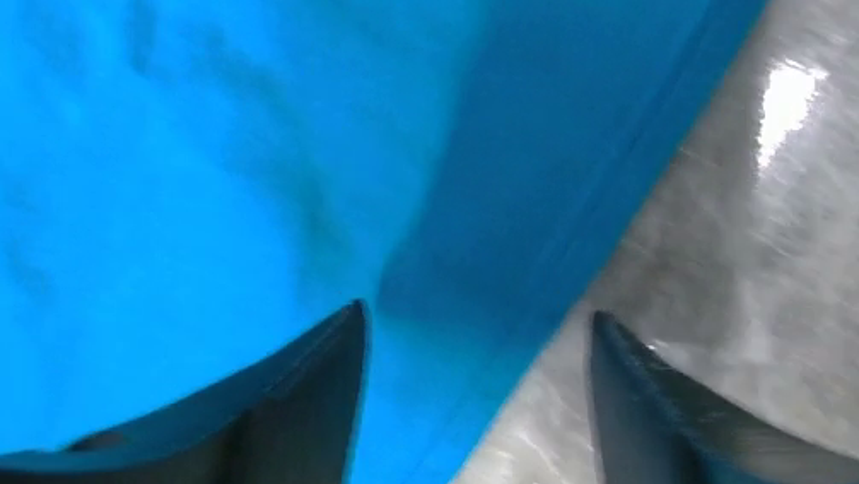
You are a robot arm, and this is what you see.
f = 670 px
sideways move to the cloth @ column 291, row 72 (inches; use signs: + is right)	-1.5
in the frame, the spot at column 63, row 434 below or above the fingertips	below
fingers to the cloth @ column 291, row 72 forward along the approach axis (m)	0.035
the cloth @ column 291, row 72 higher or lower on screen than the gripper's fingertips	higher
